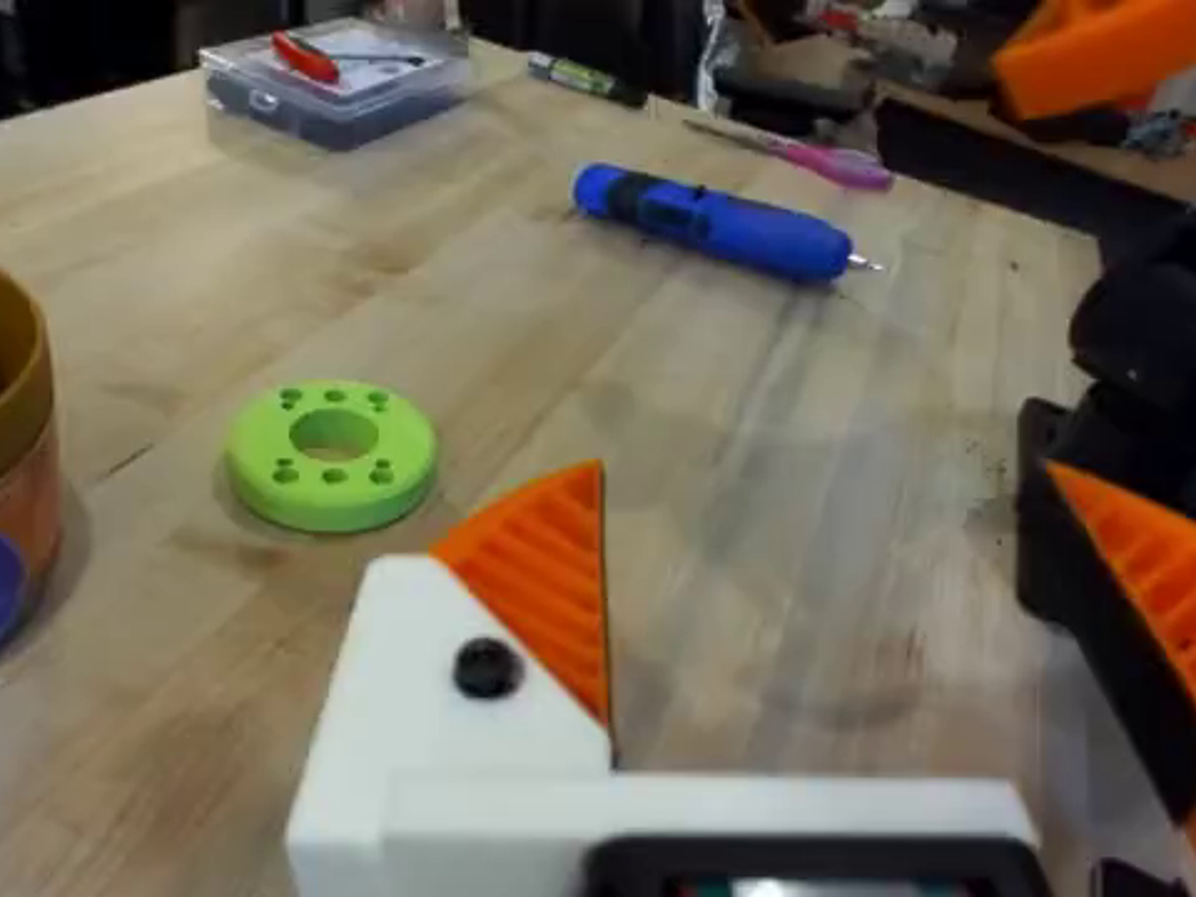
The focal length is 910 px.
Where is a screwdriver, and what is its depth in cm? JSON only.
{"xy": [713, 223], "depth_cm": 64.4}
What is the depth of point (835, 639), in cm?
38.6
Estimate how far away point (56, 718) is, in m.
0.29
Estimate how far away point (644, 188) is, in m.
0.66
